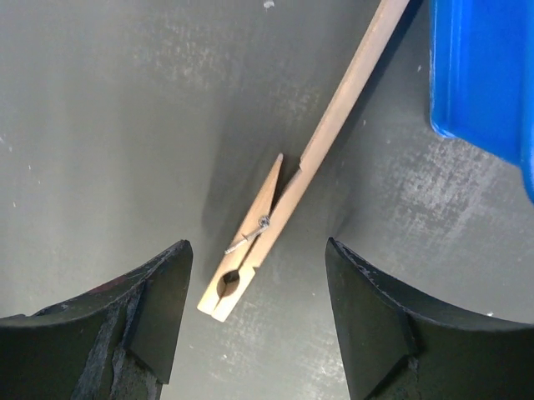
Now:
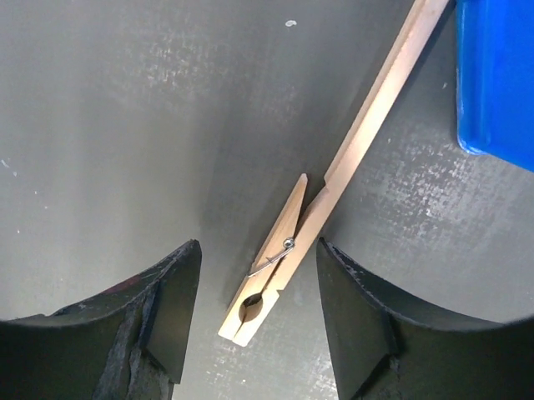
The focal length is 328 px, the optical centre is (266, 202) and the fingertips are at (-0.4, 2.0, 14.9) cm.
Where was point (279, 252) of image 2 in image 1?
[254, 230]
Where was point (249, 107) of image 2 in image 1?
[228, 87]
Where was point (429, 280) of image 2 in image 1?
[404, 264]
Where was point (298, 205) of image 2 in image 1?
[272, 184]
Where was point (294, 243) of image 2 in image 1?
[269, 221]
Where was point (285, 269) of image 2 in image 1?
[261, 247]
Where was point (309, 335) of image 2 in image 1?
[287, 314]
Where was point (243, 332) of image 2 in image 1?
[221, 308]
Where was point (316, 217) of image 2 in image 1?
[290, 196]
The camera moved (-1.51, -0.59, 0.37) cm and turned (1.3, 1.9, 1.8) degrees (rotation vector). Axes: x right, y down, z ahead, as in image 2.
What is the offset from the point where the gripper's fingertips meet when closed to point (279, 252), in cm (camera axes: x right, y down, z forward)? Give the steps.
Match in image 1: (254, 230)
Lens distortion: small
Corrected for the turn = (254, 230) rotated by (-1.3, -1.9, -1.8) degrees = (244, 238)
Disparity in x = 244 − 279 = -35 px
Pixels from centre = 244 − 266 = -22 px
Depth = (focal length × move right − pixels from centre × move ahead) / disparity = (328 × (-1.51) − (-22) × 0.37) / (-35) = (-495.28 − (-8.14)) / (-35) = -487.14 / (-35) = 13.9 cm
Right of the camera = (x − centre x) × depth / focal length = (279 − 266) × 13.9 / 328 = 0.6 cm
Down from the camera = (y − centre y) × depth / focal length = (252 − 202) × 13.9 / 328 = 2.1 cm
Offset = (right, down, depth) − fingertips = (0.6, 2.1, 13.9) − (-0.4, 2.0, 14.9) = (1.0, 0.1, -1.0) cm
Between the fingers? yes
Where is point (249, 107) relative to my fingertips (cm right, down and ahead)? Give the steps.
Match in image 1: (228, 87)
Lens distortion: small
Corrected for the turn = (228, 87) rotated by (-1.3, -1.9, -1.8) degrees = (214, 96)
Disparity in x = 214 − 249 = -35 px
Pixels from centre = 214 − 266 = -52 px
Depth = (focal length × move right − pixels from centre × move ahead) / disparity = (328 × (-1.51) − (-52) × 0.37) / (-35) = (-495.28 − (-19.24)) / (-35) = -476.04 / (-35) = 13.6 cm
Right of the camera = (x − centre x) × depth / focal length = (249 − 266) × 13.6 / 328 = -0.7 cm
Down from the camera = (y − centre y) × depth / focal length = (107 − 202) × 13.6 / 328 = -3.9 cm
Offset = (right, down, depth) − fingertips = (-0.7, -3.9, 13.6) − (-0.4, 2.0, 14.9) = (-0.3, -5.9, -1.3) cm
Between the fingers? no
